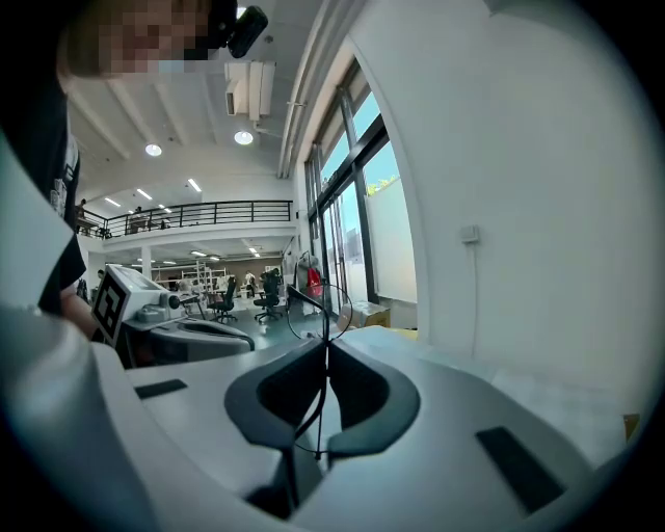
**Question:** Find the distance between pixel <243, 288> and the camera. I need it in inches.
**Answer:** 188.1 inches

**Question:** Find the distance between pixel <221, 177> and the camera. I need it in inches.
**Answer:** 170.8 inches

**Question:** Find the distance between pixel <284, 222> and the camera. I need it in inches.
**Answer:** 204.2 inches

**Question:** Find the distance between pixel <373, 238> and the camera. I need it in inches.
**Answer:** 80.0 inches

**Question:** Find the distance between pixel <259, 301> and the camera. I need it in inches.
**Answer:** 147.8 inches

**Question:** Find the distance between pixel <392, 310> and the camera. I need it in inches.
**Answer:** 75.0 inches

